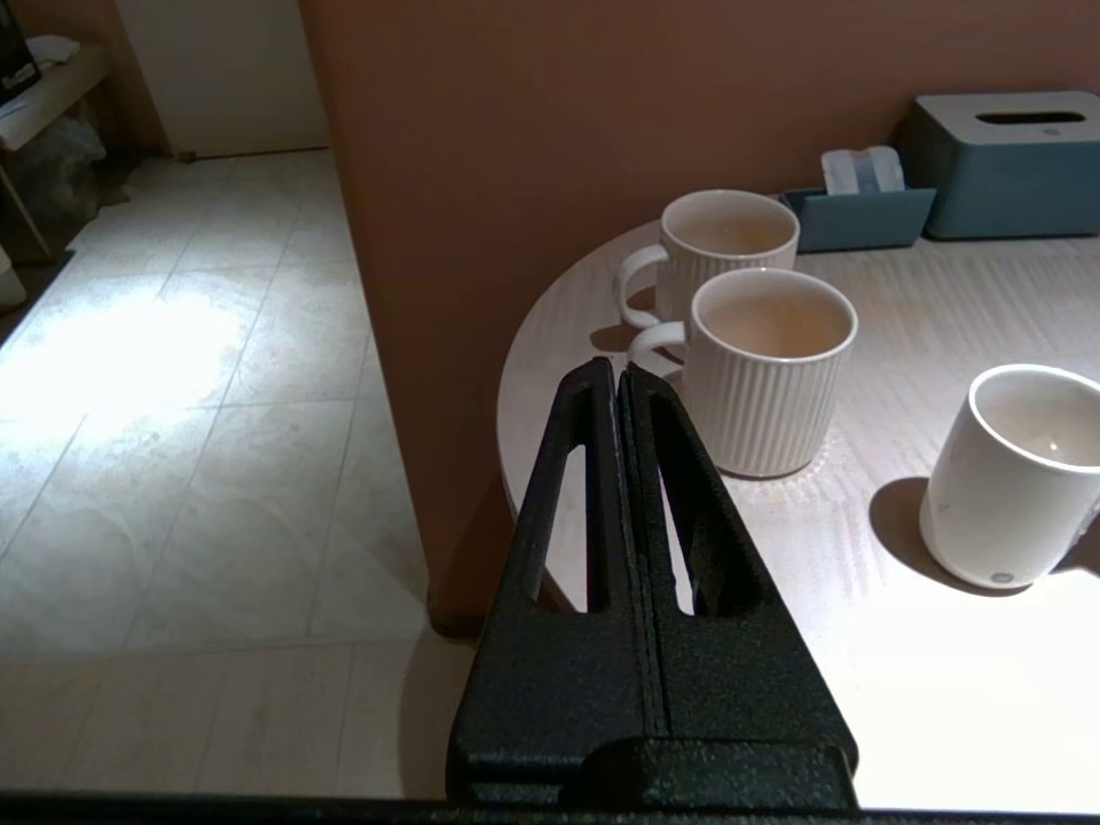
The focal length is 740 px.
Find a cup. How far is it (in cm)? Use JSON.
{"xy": [1030, 474], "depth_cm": 32.8}
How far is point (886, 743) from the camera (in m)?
0.332
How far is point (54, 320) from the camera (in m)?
1.764
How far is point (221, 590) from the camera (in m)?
1.218
